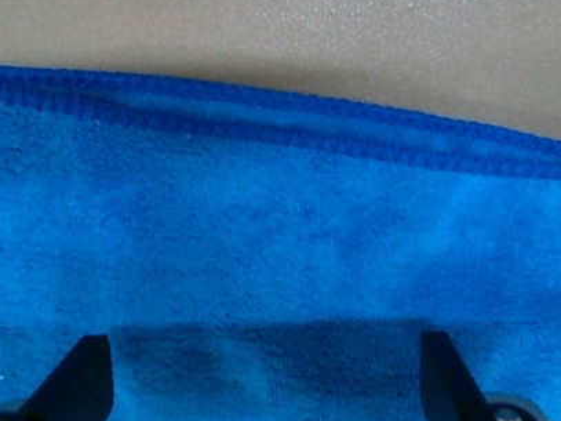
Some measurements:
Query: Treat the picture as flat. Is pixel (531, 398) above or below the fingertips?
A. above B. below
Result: B
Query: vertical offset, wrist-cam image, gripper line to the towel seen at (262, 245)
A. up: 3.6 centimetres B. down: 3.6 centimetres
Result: A
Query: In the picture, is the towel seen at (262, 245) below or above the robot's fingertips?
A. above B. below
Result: A
